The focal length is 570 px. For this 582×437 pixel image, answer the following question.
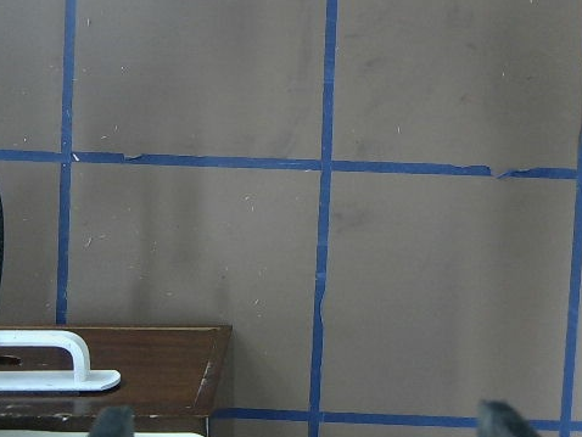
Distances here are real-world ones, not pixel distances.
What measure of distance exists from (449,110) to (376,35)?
97 millimetres

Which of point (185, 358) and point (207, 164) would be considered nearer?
point (185, 358)

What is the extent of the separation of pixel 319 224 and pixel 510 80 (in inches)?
8.70

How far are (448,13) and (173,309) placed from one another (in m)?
0.376

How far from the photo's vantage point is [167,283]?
53.0 cm

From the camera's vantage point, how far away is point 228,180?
1.731ft

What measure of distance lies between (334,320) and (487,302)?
14.6 cm

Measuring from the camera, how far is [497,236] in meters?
0.542

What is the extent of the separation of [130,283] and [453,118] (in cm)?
33.9

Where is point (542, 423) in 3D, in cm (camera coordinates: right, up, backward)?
(24.0, -19.5, -55.5)

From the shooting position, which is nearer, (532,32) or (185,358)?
(185,358)

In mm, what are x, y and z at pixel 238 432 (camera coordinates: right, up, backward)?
(-51, -205, -541)

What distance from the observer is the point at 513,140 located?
53.8cm

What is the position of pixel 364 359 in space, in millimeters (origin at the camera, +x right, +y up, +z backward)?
(70, -134, -543)

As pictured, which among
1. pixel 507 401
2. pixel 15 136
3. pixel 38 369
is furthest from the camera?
pixel 507 401

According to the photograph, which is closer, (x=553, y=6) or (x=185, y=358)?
(x=185, y=358)

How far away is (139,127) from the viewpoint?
1.708ft

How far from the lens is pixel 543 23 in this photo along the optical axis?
53.3 centimetres

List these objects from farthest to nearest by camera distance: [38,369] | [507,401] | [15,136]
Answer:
[507,401], [15,136], [38,369]

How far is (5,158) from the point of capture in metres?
0.516

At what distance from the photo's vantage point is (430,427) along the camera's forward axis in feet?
1.804

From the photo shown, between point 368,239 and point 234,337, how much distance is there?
0.516 ft

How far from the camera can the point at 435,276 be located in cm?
54.2
